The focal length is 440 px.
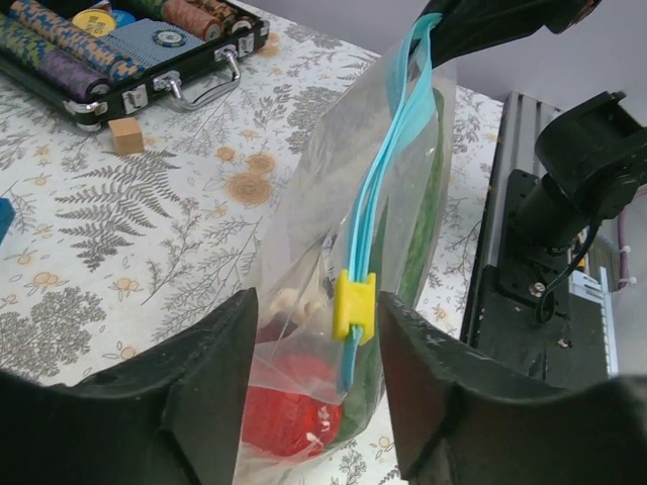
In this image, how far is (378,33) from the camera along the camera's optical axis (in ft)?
2.239

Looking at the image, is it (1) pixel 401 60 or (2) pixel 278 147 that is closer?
(1) pixel 401 60

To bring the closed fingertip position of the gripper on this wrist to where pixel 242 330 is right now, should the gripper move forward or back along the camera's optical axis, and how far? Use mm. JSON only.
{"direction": "back", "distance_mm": 28}

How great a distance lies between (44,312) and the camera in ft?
1.038

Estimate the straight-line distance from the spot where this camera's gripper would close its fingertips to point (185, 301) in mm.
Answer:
225

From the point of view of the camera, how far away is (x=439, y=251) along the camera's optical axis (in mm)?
436

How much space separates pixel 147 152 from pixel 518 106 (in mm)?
538

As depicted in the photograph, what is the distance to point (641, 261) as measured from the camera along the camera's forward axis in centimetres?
48.4

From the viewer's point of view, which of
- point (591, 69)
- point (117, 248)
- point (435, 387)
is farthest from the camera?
point (591, 69)

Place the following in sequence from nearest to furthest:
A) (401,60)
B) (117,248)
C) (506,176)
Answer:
(401,60) < (117,248) < (506,176)

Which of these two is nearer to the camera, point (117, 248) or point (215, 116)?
point (117, 248)

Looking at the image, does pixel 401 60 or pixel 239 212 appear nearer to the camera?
pixel 401 60

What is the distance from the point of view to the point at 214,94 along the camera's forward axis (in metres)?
0.519

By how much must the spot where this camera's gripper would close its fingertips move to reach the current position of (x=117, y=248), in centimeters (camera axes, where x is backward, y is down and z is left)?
(-21.5, -1.6, 17.0)

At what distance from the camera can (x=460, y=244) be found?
44.8 cm

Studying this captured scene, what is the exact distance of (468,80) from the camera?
27.08 inches

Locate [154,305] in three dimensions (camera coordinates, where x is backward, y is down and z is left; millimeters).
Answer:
(-337, 49, 132)

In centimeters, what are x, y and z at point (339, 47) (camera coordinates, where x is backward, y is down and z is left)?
(-66.2, -29.6, -2.4)

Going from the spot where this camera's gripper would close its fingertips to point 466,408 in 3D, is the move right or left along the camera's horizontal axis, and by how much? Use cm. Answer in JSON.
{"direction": "right", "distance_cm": 2.3}

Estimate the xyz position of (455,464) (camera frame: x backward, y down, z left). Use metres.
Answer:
(-0.065, 0.033, -0.020)

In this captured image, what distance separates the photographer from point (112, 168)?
1.375ft

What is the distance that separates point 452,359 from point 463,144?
52.3cm

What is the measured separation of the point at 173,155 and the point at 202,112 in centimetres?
8.1

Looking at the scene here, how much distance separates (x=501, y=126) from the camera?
2.049ft

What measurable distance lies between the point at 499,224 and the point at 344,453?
0.300 m

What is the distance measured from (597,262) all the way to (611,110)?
0.589ft

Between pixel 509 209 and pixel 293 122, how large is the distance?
26.8 cm
